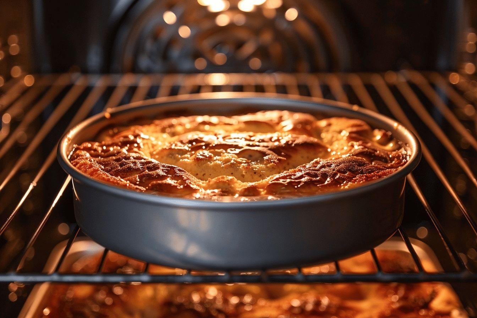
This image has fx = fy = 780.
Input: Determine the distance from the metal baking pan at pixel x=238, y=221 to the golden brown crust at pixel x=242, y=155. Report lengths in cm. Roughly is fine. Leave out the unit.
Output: 12
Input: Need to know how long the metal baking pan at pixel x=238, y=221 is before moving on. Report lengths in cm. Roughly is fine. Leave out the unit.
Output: 21
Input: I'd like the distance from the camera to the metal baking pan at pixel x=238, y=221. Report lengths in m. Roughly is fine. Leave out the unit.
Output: 0.48
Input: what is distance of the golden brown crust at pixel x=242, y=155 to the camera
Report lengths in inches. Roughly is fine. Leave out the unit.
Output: 23
